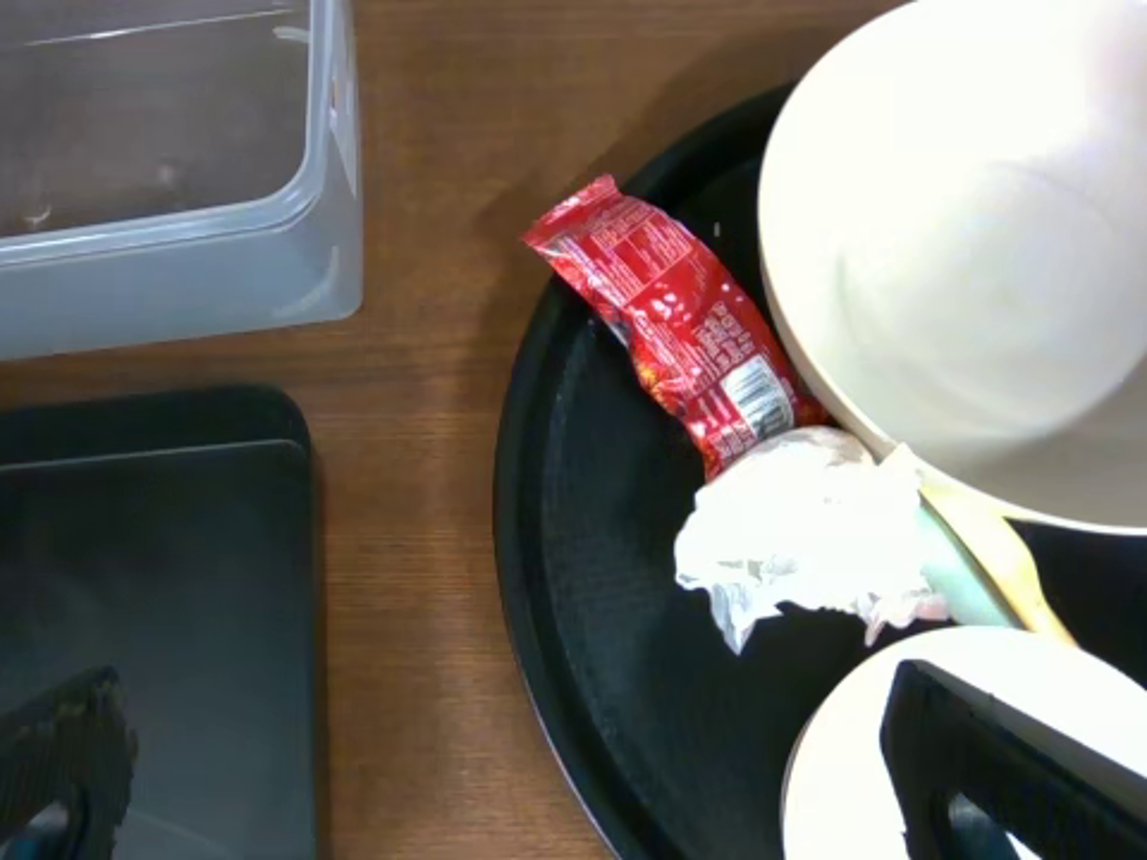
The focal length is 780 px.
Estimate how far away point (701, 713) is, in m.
0.261
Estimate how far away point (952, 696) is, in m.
0.082
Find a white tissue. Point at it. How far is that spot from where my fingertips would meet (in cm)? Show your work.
Where the fingertips would meet: pixel (506, 705), depth ≈ 9.5 cm
White tissue: pixel (801, 533), depth ≈ 24.7 cm
Ahead = object depth - fingertip depth = 24.7 - 9.5 = 15.2 cm
Right of the fingertips ≈ 9.3 cm
Down from the fingertips ≈ -0.1 cm
Distance = √(ahead² + right² + down²) = √(15.2² + 9.3² + (-0.1)²) = 17.8 cm
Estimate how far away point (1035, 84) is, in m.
0.297
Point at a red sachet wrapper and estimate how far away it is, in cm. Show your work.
Pixel: (624, 254)
Edges: (634, 358), (732, 281)
Apparent size = √((732 - 634)² + (358 - 281)²) = 125 px
Actual size ≈ 4.4 cm
Depth = focal length · actual size / apparent size = 780 · 4.4 / 125 = 27.5 cm
